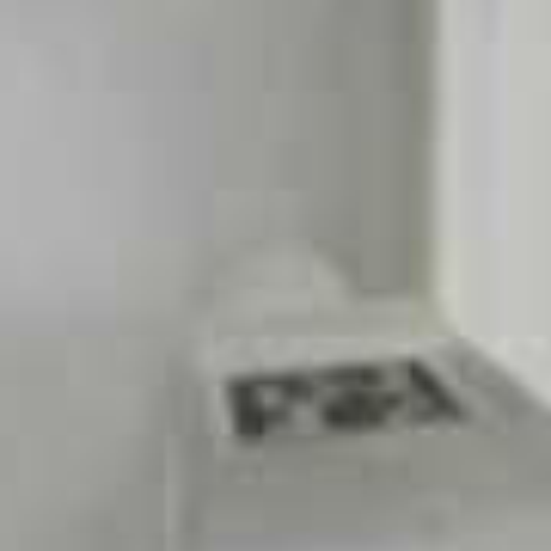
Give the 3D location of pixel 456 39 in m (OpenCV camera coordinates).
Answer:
(0.023, -0.017, 0.119)

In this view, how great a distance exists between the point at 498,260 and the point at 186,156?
0.05 metres

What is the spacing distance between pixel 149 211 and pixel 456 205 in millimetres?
48

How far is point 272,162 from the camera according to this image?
14.6 cm

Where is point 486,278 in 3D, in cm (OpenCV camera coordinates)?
(2.7, 0.0, 12.2)

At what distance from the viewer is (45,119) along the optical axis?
144 millimetres

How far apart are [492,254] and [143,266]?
0.175ft

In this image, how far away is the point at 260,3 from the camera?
0.470 ft

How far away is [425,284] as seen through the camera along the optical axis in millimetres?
130

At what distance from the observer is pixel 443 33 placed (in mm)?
119

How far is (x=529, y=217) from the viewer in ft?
0.40

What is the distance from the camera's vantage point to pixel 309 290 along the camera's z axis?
0.14 m

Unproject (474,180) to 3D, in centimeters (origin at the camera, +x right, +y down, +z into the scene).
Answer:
(2.5, -0.7, 12.1)

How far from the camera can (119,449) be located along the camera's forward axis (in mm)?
149

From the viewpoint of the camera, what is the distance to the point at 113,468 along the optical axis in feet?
0.49
